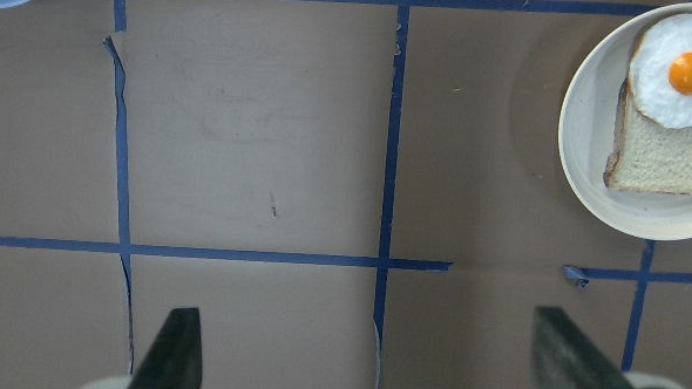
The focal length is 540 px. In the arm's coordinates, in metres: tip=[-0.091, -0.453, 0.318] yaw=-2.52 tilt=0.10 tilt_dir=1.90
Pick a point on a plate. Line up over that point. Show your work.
Plate: pixel (643, 215)
Going straight down, the gripper lands at: (344, 117)
Offset right in the picture ≈ 0.267 m
Offset up in the picture ≈ -0.087 m
Picture right, in the arm's axes = (cos(yaw), sin(yaw)) = (cos(-2.52), sin(-2.52)) = (-0.813, -0.582)
Picture up, in the arm's axes = (-sin(yaw), cos(yaw)) = (0.582, -0.813)
Move = offset right × picture right + offset up × picture up = 0.267 × (-0.813, -0.582) + (-0.087) × (0.582, -0.813) = (-0.268, -0.085) m
New position = tip + move = (-0.091, -0.453) + (-0.268, -0.085) = (-0.359, -0.538) m
Length of the move = √((-0.268)² + (-0.085)²) = 0.281 m
Lined up already (within 0.02 m)? 0.281 ≥ 0.02, so no
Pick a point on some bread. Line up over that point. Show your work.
Bread: pixel (651, 158)
Going straight down, the gripper lands at: (344, 117)
Offset right in the picture ≈ 0.261 m
Offset up in the picture ≈ -0.032 m
Picture right, in the arm's axes = (cos(yaw), sin(yaw)) = (cos(-2.52), sin(-2.52)) = (-0.813, -0.582)
Picture up, in the arm's axes = (-sin(yaw), cos(yaw)) = (0.582, -0.813)
Move = offset right × picture right + offset up × picture up = 0.261 × (-0.813, -0.582) + (-0.032) × (0.582, -0.813) = (-0.231, -0.126) m
New position = tip + move = (-0.091, -0.453) + (-0.231, -0.126) = (-0.322, -0.579) m
Length of the move = √((-0.231)² + (-0.126)²) = 0.263 m
Lined up already (within 0.02 m)? 0.263 ≥ 0.02, so no
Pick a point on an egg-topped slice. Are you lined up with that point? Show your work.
Egg-topped slice: pixel (662, 60)
Going straight down, the gripper lands at: (344, 117)
Offset right in the picture ≈ 0.255 m
Offset up in the picture ≈ 0.052 m
Picture right, in the arm's axes = (cos(yaw), sin(yaw)) = (cos(-2.52), sin(-2.52)) = (-0.813, -0.582)
Picture up, in the arm's axes = (-sin(yaw), cos(yaw)) = (0.582, -0.813)
Move = offset right × picture right + offset up × picture up = 0.255 × (-0.813, -0.582) + 0.052 × (0.582, -0.813) = (-0.177, -0.191) m
New position = tip + move = (-0.091, -0.453) + (-0.177, -0.191) = (-0.268, -0.644) m
Length of the move = √((-0.177)² + (-0.191)²) = 0.260 m
Lined up (within 0.02 m)? 0.260 ≥ 0.02, so no
